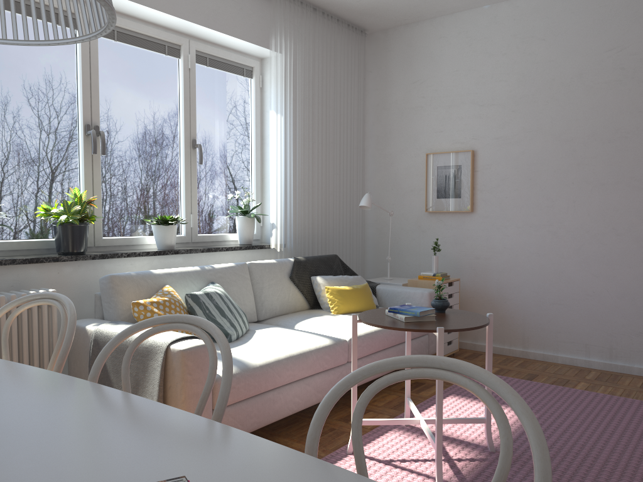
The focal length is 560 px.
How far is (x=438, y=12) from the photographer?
4.79 metres

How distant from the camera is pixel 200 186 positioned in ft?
13.6

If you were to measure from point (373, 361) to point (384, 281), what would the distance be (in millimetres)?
1340

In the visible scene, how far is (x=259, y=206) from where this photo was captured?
15.1 feet

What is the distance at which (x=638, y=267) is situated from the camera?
4036 millimetres

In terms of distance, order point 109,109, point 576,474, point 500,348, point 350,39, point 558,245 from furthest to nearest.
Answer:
point 350,39
point 500,348
point 558,245
point 109,109
point 576,474

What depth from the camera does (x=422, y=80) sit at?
5015 millimetres

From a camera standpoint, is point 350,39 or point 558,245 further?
point 350,39

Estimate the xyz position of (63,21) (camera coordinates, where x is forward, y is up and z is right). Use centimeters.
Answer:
(71, 29, -33)

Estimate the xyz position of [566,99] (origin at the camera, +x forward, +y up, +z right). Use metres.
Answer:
(4.29, 1.16, 1.88)

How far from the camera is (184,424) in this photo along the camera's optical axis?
101cm

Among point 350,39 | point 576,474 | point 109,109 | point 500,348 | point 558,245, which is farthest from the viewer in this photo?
point 350,39

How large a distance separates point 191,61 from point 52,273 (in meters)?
1.85

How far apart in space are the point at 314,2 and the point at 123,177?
86.3 inches

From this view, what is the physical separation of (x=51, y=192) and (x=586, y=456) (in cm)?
320

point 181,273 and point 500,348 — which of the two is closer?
point 181,273

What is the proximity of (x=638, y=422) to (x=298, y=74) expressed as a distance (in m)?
3.36

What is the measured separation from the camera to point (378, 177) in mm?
5340

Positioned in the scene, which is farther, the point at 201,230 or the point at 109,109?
the point at 201,230

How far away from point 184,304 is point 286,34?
7.81 feet

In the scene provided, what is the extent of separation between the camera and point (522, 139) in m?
4.50

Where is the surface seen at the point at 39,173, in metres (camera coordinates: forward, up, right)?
(3.21, 0.45, -1.62)

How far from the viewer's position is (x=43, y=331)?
279 centimetres
